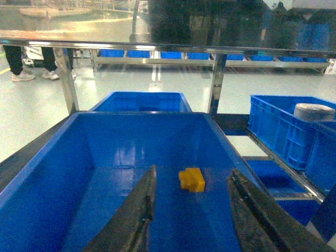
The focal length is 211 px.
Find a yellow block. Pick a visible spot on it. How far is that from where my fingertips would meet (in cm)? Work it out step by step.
Where the fingertips would meet: pixel (191, 178), depth ~ 10.0 cm
Yellow block: pixel (193, 179), depth ~ 53.5 cm
Forward = object depth - fingertip depth = 53.5 - 10.0 = 43.5 cm
Right of the fingertips ~ 4.2 cm
Down from the fingertips ~ 10.2 cm
Total distance = sqrt(forward**2 + right**2 + down**2) = sqrt(43.5**2 + 4.2**2 + 10.2**2) = 44.9 cm
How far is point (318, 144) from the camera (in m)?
0.583
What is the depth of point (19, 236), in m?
0.285
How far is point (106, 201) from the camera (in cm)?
50.0
